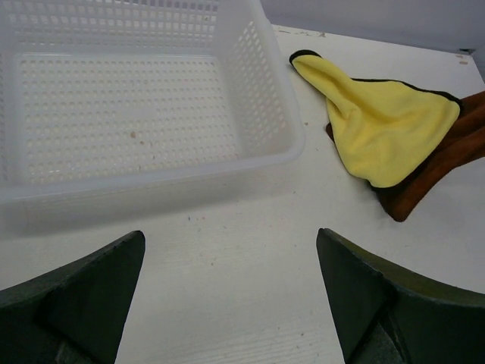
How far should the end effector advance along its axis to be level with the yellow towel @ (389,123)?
12.2 in
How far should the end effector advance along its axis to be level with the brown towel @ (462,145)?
9.1 in
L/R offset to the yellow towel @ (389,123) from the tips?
right by 9.5 in
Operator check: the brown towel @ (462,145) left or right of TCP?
right
